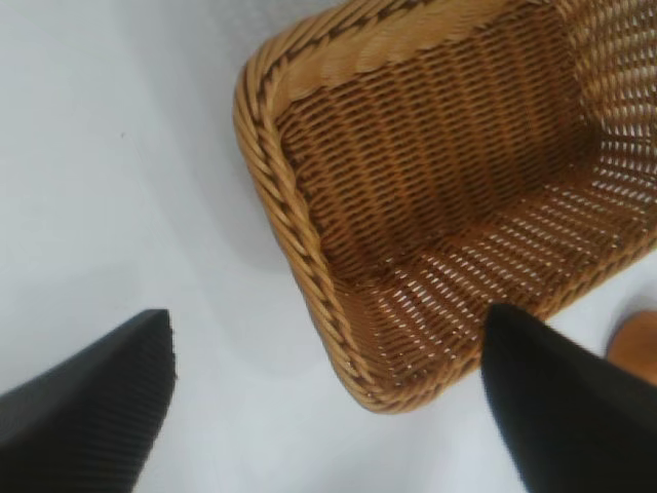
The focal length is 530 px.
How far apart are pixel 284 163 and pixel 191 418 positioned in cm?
19.2

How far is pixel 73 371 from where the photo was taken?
0.089 m

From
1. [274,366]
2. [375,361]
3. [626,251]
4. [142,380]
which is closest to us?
[142,380]

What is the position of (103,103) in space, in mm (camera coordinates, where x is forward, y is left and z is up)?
(274, 119, 66)

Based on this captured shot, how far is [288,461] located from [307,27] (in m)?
0.283

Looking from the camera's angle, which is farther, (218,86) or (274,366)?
(274,366)

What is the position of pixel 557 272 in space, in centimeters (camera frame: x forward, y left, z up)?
(30.5, -12.7, -2.3)

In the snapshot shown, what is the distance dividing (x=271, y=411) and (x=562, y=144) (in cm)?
26.8

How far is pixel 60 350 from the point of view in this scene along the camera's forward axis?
0.932 ft

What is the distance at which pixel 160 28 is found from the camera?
0.280 metres

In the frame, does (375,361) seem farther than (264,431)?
No

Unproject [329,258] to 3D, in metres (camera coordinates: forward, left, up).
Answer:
(0.319, 0.004, -0.015)

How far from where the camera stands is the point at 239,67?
299 mm

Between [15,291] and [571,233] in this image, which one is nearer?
[15,291]

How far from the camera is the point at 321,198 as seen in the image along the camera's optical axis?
0.310 meters

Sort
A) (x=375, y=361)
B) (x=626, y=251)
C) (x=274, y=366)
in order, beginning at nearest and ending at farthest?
(x=375, y=361) < (x=626, y=251) < (x=274, y=366)

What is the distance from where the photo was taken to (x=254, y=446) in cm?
34.9

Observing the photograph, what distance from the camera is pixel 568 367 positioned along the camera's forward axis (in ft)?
0.294

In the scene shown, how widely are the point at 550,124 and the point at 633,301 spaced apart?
213 millimetres

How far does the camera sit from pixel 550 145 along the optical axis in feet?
1.205

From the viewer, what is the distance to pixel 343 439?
379 millimetres

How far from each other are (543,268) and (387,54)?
0.151 metres
